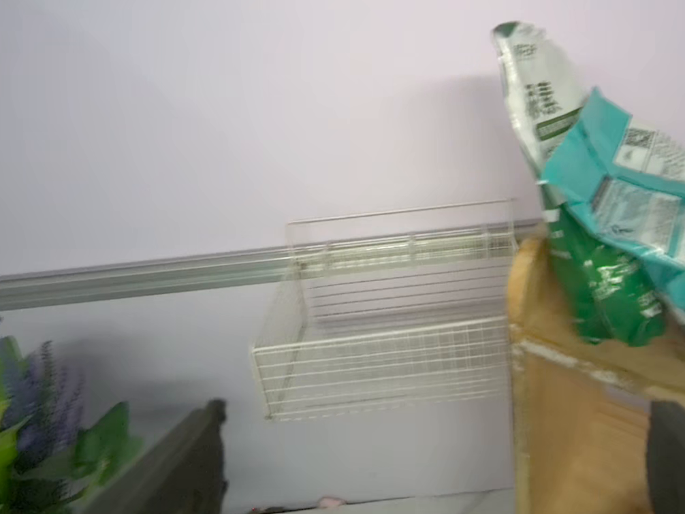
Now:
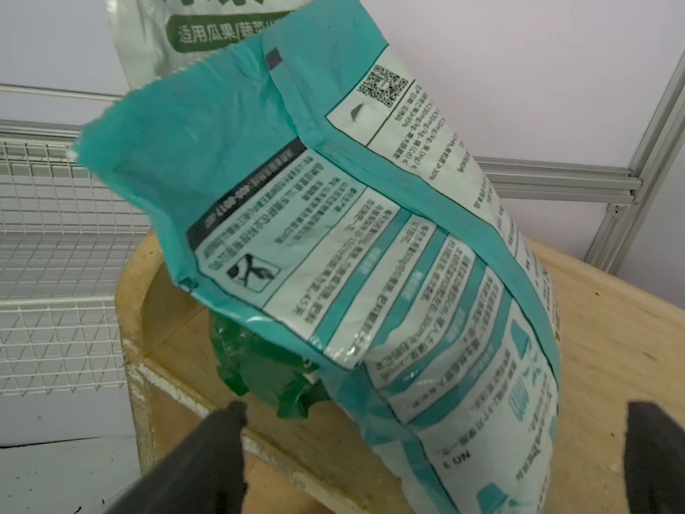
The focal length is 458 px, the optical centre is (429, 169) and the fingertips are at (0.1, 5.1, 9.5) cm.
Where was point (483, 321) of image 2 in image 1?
out of view
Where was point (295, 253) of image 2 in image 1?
[636, 222]
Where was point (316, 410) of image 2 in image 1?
[655, 338]
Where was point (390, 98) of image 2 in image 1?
[647, 143]
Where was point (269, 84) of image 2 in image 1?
[588, 146]
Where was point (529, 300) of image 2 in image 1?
out of view
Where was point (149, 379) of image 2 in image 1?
[528, 350]
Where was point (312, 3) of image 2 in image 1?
[585, 102]
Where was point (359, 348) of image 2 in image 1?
out of view
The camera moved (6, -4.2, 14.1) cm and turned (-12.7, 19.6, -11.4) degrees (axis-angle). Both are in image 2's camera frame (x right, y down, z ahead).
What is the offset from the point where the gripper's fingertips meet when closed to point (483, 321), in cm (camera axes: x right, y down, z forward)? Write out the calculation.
Same point in image 1: out of view, so can't triangulate
Estimated depth: about 14.4 cm
Right of the camera: about 1.7 cm
Down from the camera: about 4.5 cm
From the fingertips = (right, down, depth) - fingertips = (1.7, 4.5, 14.4) - (0.1, 5.1, 9.5) = (1.6, -0.6, 4.9) cm
Is that point where the fingertips would close? no
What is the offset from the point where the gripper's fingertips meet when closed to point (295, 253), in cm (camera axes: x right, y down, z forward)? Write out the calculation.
Same point in image 1: (636, 222)
Lens distortion: small
Without the rotation = (636, 222) rotated by (12.7, -19.6, 11.4) degrees = (463, 141)
Shift in x = 463 - 295 = 168 px
Pixels from centre = 463 - 429 = 34 px
Depth = (focal length * move right - pixels from centre * move ahead) / shift = (458 * 6 - 34 * 14.1) / 168 = (2748 - 479.4) / 168 = 2268.6 / 168 = 13.5 cm
Right of the camera: about -4.0 cm
Down from the camera: about 2.3 cm
From the fingertips = (right, down, depth) - fingertips = (-4.0, 2.3, 13.5) - (0.1, 5.1, 9.5) = (-4.1, -2.8, 4.0) cm
Is that point where the fingertips would close? no
